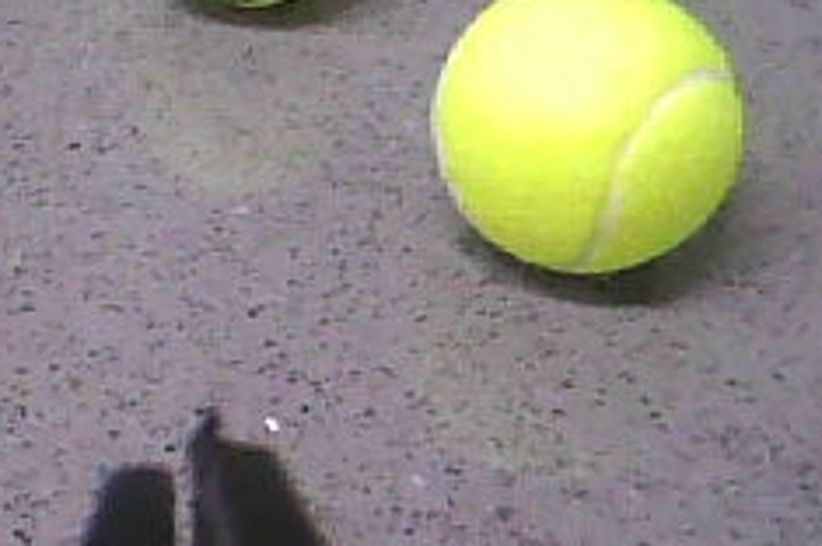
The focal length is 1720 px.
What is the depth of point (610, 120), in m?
0.360
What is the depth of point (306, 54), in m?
0.474
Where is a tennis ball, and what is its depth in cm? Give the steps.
Pixel: (589, 103)
Edges: (479, 17), (691, 230)
Apparent span = √((691 - 479)² + (230 - 17)²) = 301 px
Actual span ≈ 6.5 cm
Depth = focal length · actual span / apparent span = 1720 · 6.5 / 301 = 37.1 cm
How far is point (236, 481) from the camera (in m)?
0.110
